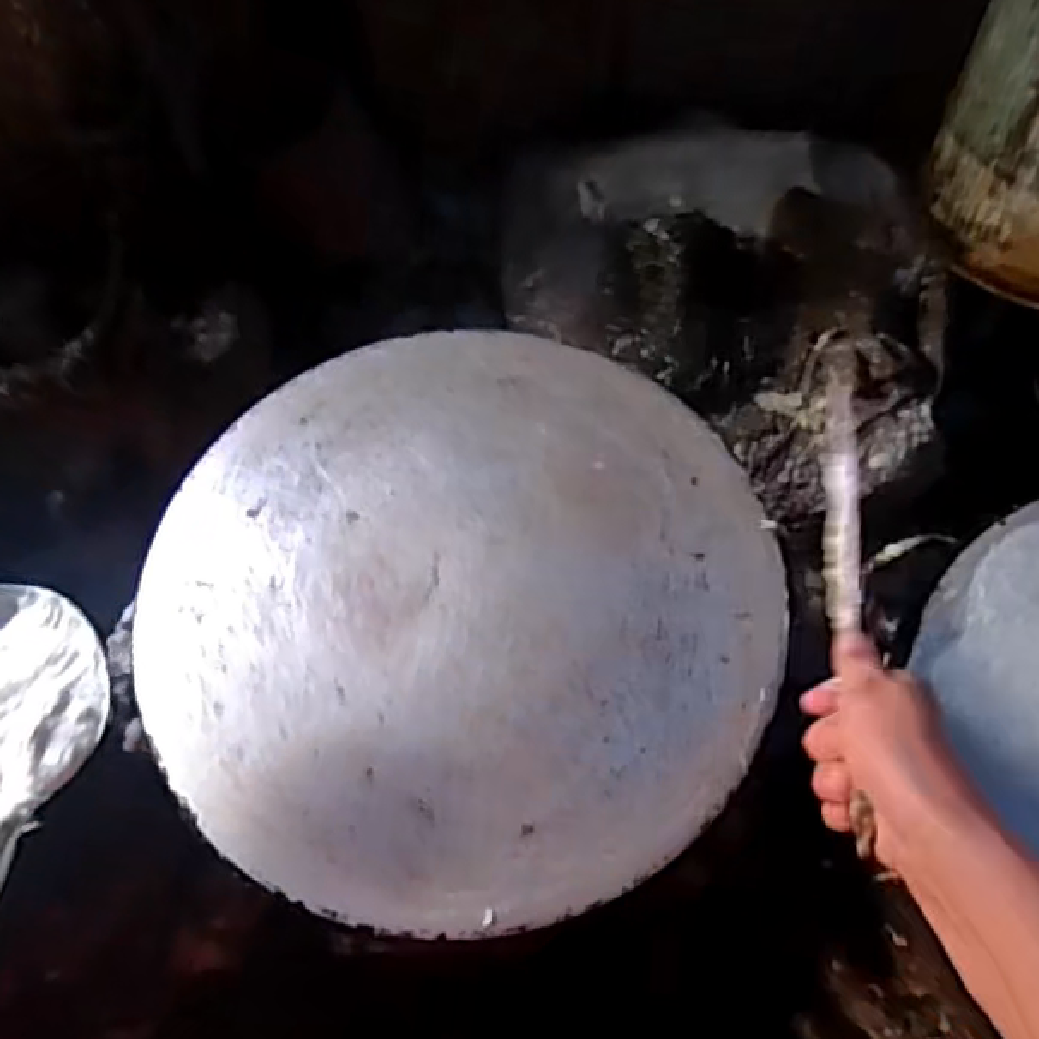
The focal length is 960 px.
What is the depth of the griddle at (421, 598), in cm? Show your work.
Opposite edges: (132, 634), (787, 634)
Physical size ≈ 39.2 cm
Apparent size = 787 - 132 = 655 px
Distance from the camera = focal length · physical size / apparent size = 960 · 39.2 / 655 = 57.5 cm
